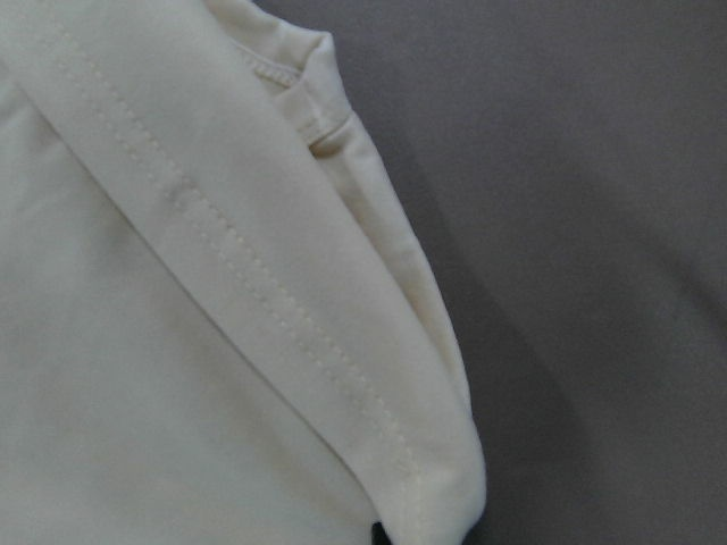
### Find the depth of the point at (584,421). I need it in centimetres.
approx. 14.2 centimeters

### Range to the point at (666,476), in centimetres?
approx. 14.1 centimeters

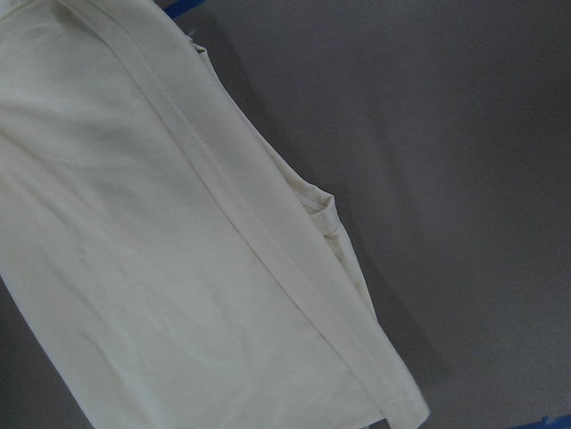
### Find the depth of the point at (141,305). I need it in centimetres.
approx. 33.2 centimeters

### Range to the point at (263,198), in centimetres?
approx. 30.8 centimeters

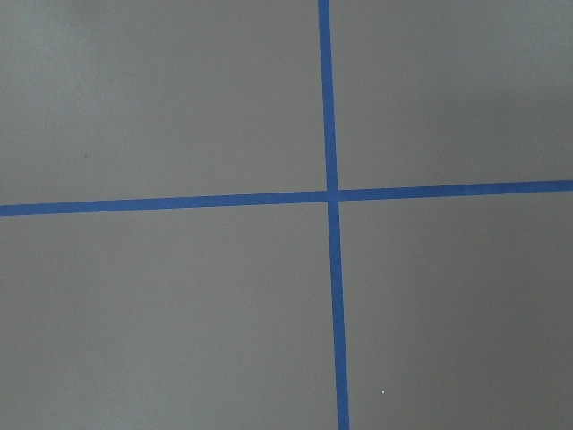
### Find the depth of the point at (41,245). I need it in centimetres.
approx. 38.1 centimeters

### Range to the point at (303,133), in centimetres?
approx. 37.7 centimeters

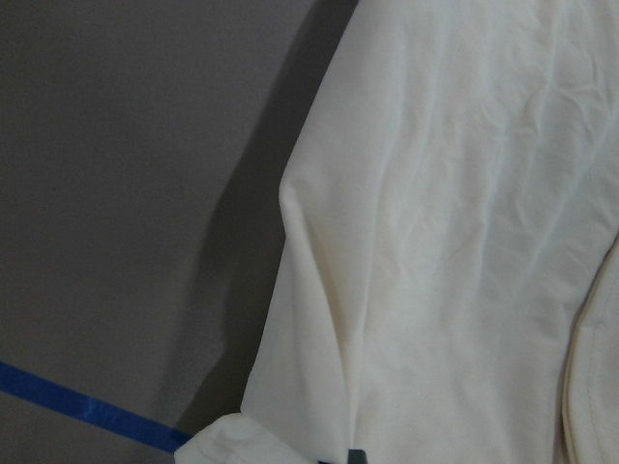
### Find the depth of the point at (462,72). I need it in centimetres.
approx. 23.1 centimeters

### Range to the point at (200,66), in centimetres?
approx. 19.2 centimeters

